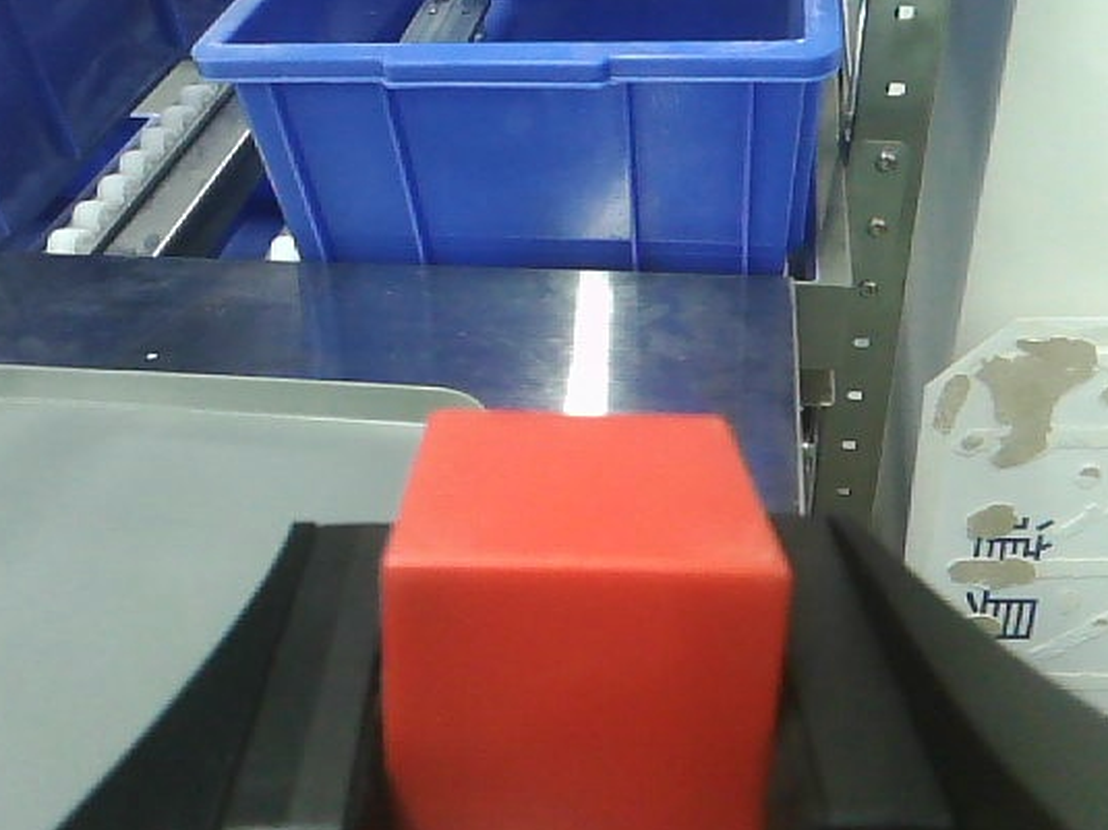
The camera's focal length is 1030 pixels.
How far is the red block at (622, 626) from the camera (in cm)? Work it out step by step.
Physical size ≈ 3.2 cm
Opposite edges: (384, 626), (785, 626)
Size in pixels = 785 − 384 = 401 px
Distance = focal length × physical size ÷ size in pixels = 1030 × 3.2 ÷ 401 = 8.2 cm
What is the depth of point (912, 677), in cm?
8.5
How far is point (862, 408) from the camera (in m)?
0.76
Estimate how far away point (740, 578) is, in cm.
8.2
